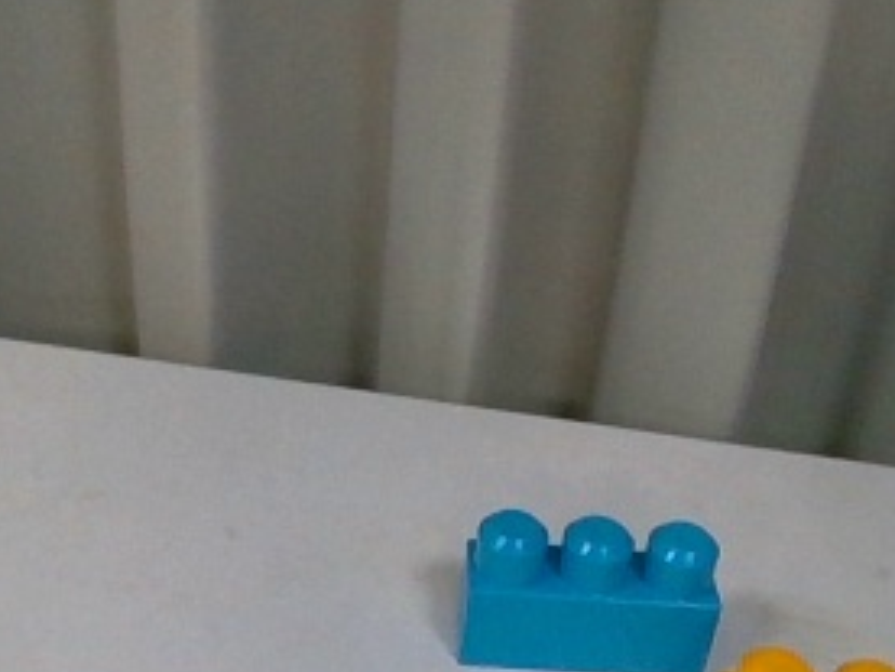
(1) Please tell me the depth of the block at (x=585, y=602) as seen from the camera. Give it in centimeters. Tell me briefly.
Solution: The range from the camera to the block at (x=585, y=602) is 48.8 cm.
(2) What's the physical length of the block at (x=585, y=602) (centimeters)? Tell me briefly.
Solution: Tip to tip, the block at (x=585, y=602) measures about 9.7 cm.
